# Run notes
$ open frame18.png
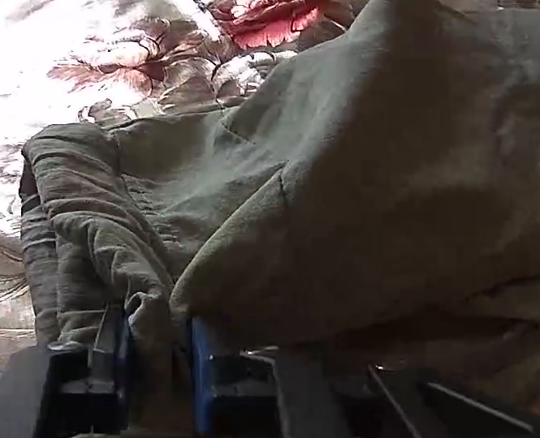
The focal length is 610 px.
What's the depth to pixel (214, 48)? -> The camera is 399 millimeters from pixel (214, 48).
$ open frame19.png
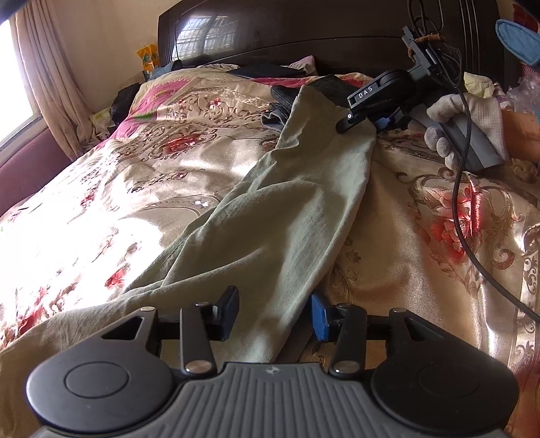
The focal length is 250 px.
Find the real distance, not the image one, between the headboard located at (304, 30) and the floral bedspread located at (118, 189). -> Estimated: 762 millimeters.
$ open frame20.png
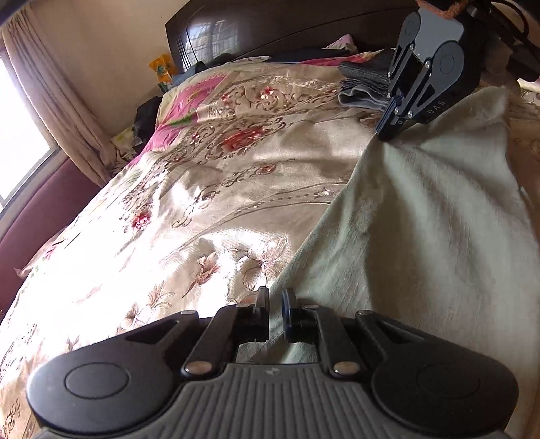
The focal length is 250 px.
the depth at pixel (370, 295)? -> 134 millimeters or so.
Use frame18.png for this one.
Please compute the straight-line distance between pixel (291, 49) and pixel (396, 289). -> About 252 millimeters, straight-line.
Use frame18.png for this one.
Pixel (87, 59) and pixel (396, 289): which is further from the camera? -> Probably pixel (87, 59).
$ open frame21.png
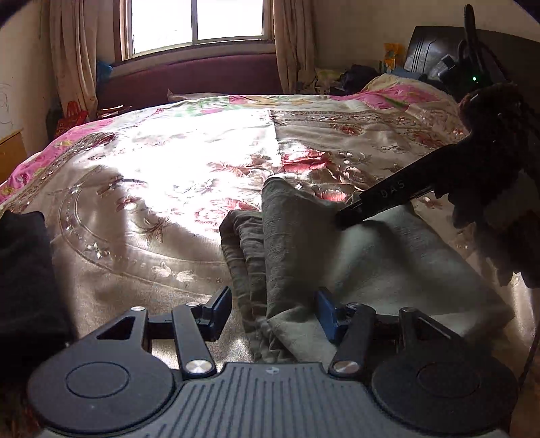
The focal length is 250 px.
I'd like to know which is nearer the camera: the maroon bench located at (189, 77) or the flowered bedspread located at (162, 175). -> The flowered bedspread, I think.
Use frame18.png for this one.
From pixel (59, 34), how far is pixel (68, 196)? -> Estimated: 308 millimeters.
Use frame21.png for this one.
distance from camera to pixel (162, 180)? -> It's roughly 342 millimeters from the lens.
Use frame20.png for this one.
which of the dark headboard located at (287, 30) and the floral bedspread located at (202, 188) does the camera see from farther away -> The dark headboard lies farther out.
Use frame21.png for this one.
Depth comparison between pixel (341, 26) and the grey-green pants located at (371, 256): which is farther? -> Farther: pixel (341, 26)
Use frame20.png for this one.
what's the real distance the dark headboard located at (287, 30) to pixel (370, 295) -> Close to 952 millimeters.
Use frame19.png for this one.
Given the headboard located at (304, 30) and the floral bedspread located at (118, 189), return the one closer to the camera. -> That would be the floral bedspread.
